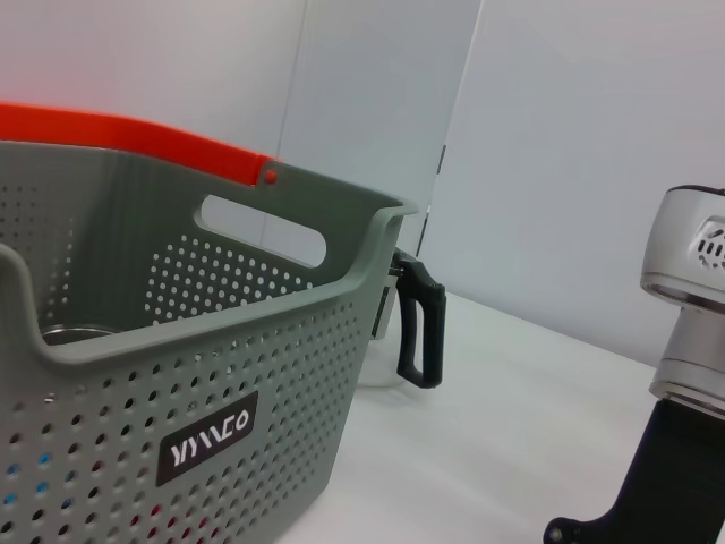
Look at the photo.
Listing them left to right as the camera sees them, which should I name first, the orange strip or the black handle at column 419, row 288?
the orange strip
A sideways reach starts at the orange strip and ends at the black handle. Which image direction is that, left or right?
right
